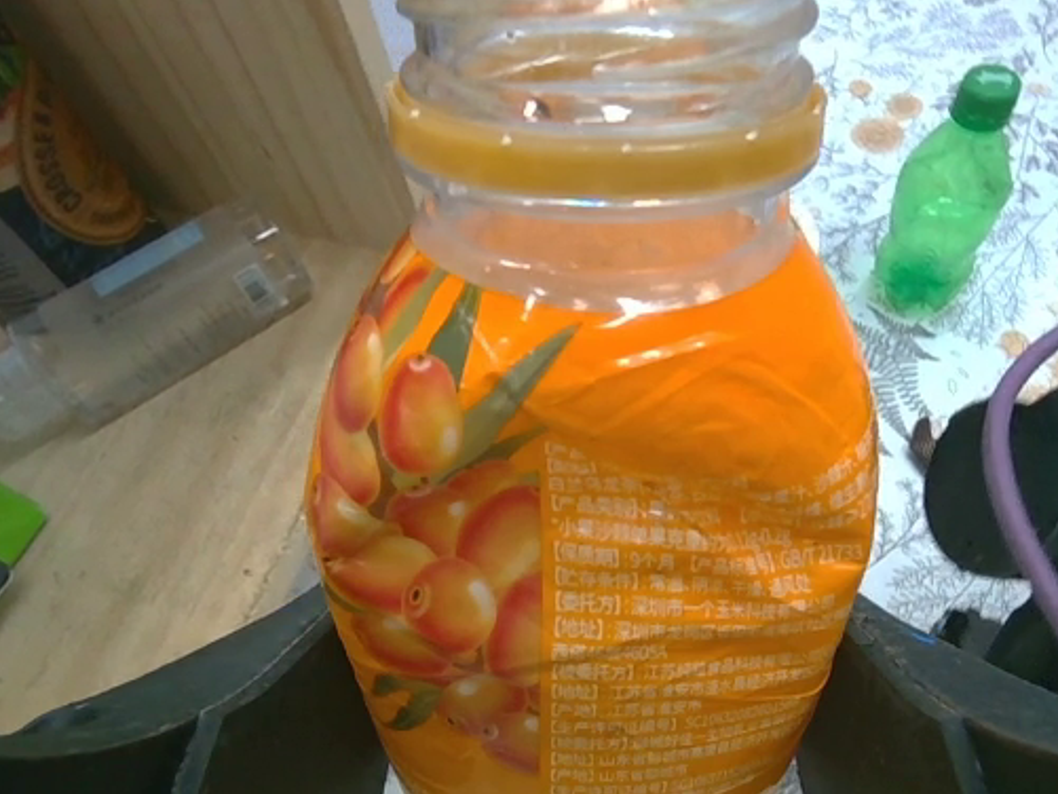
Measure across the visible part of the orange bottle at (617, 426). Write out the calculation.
True size ≈ 5.6 cm
Opposite edges: (319, 426), (873, 426)
Size in the image = 873 - 319 = 554 px
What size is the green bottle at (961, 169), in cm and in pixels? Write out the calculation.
True size ≈ 16.5 cm
Opposite edges: (891, 311), (1011, 71)
Size in the image = √((1011 - 891)² + (311 - 71)²) = 268 px
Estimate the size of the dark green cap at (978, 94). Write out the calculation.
True size ≈ 3.0 cm
Opposite edges: (960, 85), (1012, 111)
Size in the image = √((1012 - 960)² + (111 - 85)²) = 58 px
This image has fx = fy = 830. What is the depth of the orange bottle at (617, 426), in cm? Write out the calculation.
Depth = focal length · true size / size in the image = 830 · 5.6 / 554 = 8.4 cm
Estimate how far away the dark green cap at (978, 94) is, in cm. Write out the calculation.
Depth = focal length · true size / size in the image = 830 · 3.0 / 58 = 42.9 cm
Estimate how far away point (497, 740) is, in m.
0.095
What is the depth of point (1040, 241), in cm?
57.4
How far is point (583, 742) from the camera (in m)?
0.093
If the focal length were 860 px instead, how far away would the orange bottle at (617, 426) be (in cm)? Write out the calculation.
Depth = focal length · true size / size in the image = 860 · 5.6 / 554 = 8.7 cm
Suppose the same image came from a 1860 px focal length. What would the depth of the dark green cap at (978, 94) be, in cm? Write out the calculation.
Depth = focal length · true size / size in the image = 1860 · 3.0 / 58 = 96.2 cm
